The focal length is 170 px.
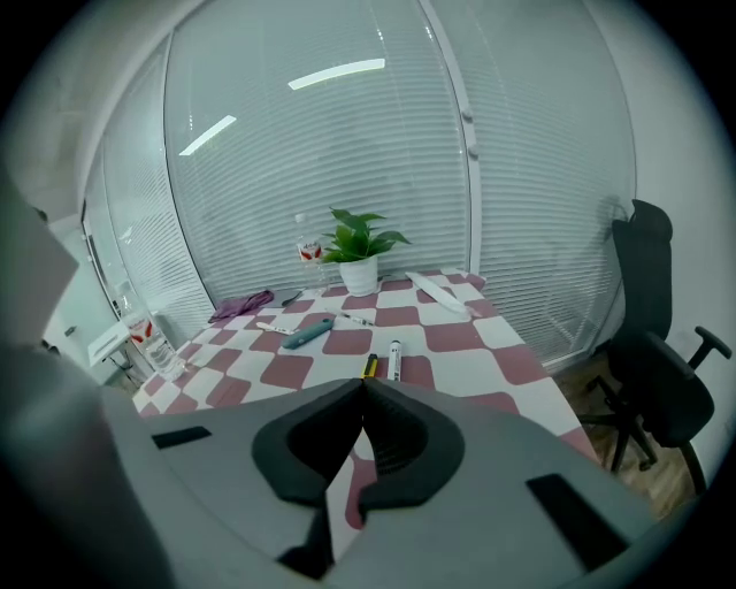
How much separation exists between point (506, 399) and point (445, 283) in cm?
31.4

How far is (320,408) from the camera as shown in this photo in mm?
65

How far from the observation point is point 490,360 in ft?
0.643

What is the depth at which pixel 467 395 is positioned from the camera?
0.165m

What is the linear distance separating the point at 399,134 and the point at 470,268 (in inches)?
17.80

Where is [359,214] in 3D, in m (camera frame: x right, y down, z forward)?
(-0.019, -0.226, 0.489)

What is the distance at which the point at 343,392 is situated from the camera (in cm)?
8.3

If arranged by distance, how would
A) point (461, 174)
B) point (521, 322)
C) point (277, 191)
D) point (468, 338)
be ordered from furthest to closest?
1. point (521, 322)
2. point (277, 191)
3. point (461, 174)
4. point (468, 338)

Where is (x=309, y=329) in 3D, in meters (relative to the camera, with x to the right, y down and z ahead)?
(-0.106, 0.074, 0.316)

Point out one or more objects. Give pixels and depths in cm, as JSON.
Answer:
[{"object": "yellow pen", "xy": [369, 366], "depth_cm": 22.1}, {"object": "white marker", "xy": [396, 359], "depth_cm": 22.0}]

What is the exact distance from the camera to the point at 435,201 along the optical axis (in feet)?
1.488

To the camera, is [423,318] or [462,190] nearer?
[423,318]

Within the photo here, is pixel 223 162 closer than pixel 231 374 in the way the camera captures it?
No

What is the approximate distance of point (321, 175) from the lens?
17.42 inches

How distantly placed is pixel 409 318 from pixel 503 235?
449 mm

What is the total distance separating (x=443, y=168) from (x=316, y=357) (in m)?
0.566

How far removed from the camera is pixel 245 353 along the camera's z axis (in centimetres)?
30.4

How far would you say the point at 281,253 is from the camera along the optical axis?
1.826ft
